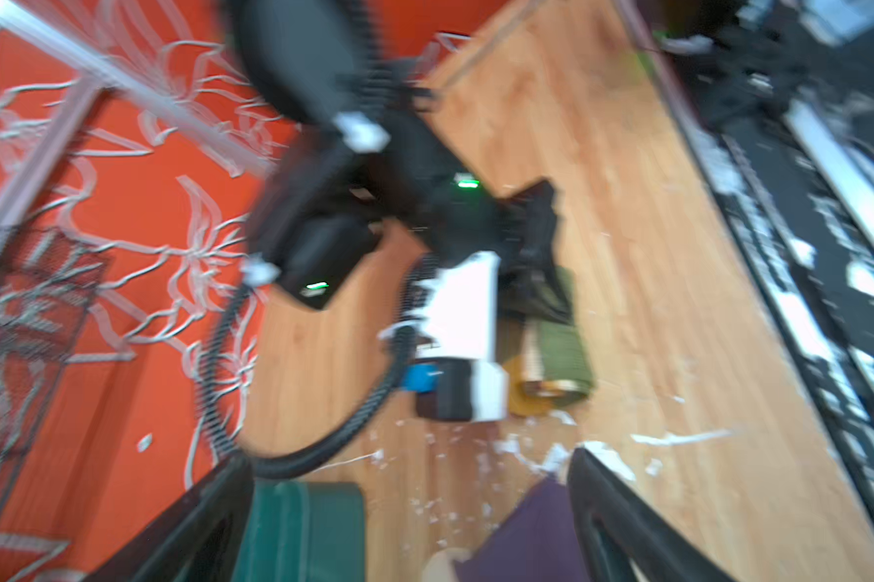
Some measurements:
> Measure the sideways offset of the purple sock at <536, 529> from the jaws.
9.5 centimeters right, approximately.
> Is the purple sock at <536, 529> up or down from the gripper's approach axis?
Go down.
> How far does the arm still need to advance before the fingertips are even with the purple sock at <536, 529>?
The purple sock at <536, 529>: 7.6 centimeters.
